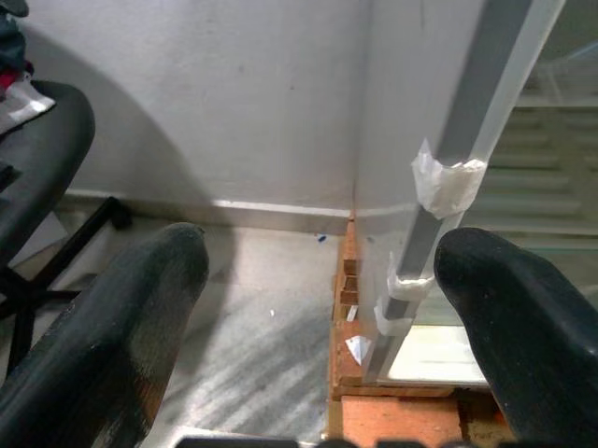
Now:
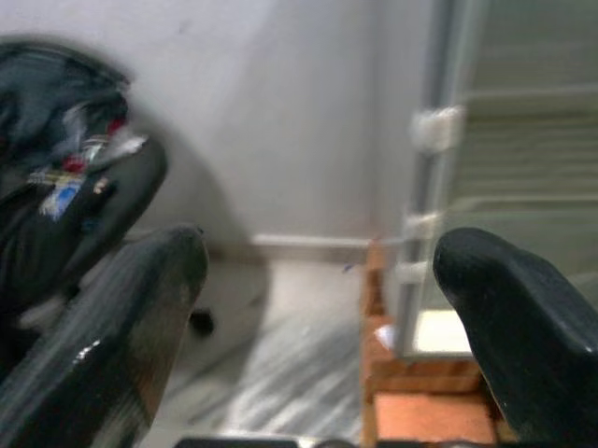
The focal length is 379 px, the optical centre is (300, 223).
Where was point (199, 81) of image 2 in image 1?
[131, 9]
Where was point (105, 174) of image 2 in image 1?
[1, 146]
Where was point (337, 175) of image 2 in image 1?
[314, 138]
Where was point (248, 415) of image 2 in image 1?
[205, 411]
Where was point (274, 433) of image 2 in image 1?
[233, 432]
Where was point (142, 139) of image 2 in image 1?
[53, 93]
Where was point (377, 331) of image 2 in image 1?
[348, 342]
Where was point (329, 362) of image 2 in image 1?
[296, 351]
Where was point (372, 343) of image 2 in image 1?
[341, 354]
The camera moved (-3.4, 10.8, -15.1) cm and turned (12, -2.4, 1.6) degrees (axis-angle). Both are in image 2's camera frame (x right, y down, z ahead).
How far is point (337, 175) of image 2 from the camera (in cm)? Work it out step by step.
Match in image 1: (314, 138)
Lens distortion: small
Corrected for the turn = (314, 138) rotated by (-12, 2.4, -1.6) degrees = (328, 218)
Parallax in y = 218 - 175 = 43 px
Pixels from centre = 218 - 223 = -5 px
Depth = (focal length × move down - pixels from centre × move ahead) / parallax = (379 × 10.8 - (-5) × (-15.1)) / 43 = (4093.2 - 75.5) / 43 = 4017.7 / 43 = 93.4 cm
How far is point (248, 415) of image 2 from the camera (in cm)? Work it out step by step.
Match in image 1: (205, 411)
Lens distortion: small
Corrected for the turn = (205, 411) rotated by (-12, 2.4, -1.6) degrees = (217, 523)
Parallax in y = 523 - 415 = 108 px
Pixels from centre = 523 - 223 = 300 px
Depth = (focal length × move down - pixels from centre × move ahead) / parallax = (379 × 10.8 - 300 × (-15.1)) / 108 = (4093.2 - (-4530)) / 108 = 8623.2 / 108 = 79.8 cm
